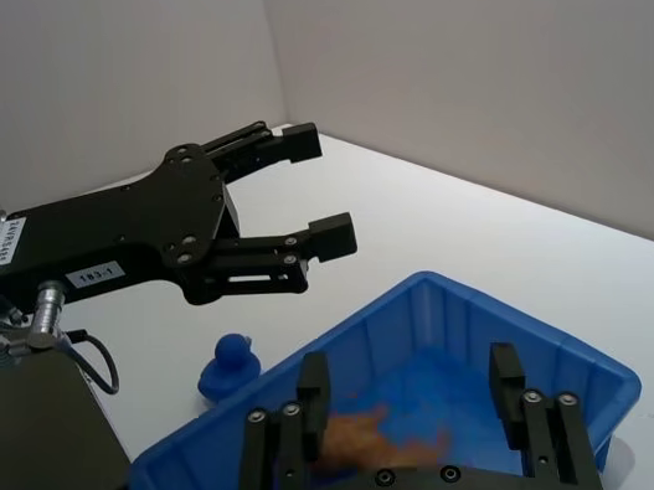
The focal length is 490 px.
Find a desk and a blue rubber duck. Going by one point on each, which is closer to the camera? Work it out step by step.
Desk: at (521, 253), depth ≈ 52.2 cm
Blue rubber duck: at (232, 357), depth ≈ 37.6 cm
Depths: 37.6 < 52.2
Closer to the camera: blue rubber duck
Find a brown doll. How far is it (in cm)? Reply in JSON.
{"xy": [374, 439], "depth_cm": 31.5}
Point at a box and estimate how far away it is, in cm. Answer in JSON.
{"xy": [559, 357], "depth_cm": 31.5}
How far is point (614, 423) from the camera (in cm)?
26.3
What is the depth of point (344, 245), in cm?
21.0
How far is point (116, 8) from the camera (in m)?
0.709
